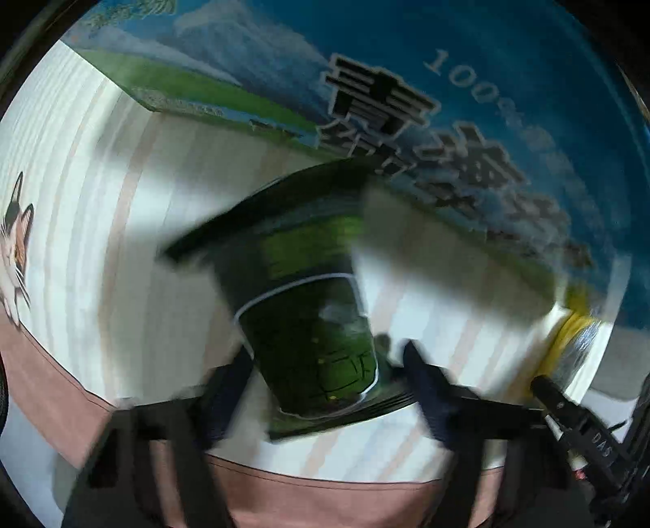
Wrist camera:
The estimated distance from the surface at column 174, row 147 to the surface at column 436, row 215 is 18.7 cm.
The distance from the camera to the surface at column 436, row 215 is 15.4 cm.
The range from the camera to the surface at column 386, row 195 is 15.1 cm.
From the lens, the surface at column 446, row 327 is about 16.5 cm away.
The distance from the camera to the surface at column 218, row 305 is 14.5 cm.
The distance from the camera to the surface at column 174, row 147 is 13.1 cm.
